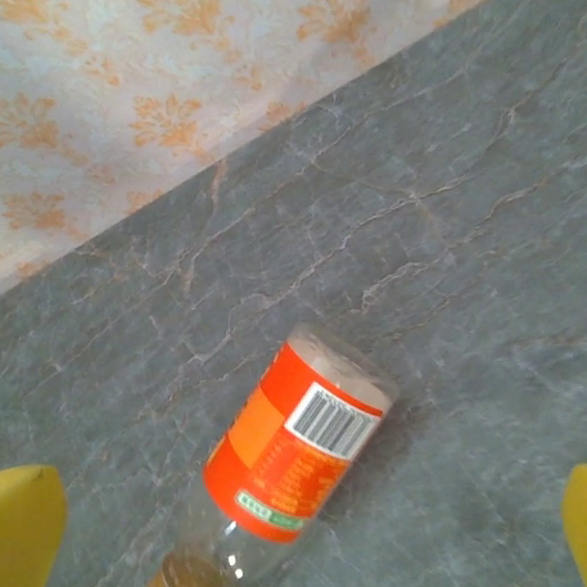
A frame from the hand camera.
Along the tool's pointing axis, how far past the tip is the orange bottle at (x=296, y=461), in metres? 0.092 metres
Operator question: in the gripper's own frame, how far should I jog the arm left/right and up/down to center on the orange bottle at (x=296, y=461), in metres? 0.007 metres left, 0.082 metres down
